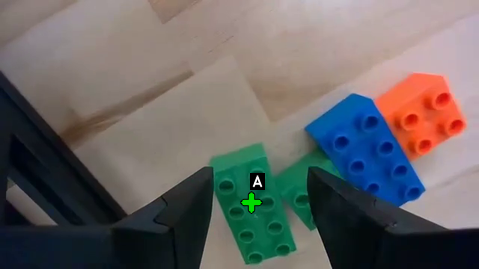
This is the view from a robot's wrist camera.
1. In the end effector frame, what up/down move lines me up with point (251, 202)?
down 1.7 centimeters
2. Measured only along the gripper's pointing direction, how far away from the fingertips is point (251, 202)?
0.6 centimeters
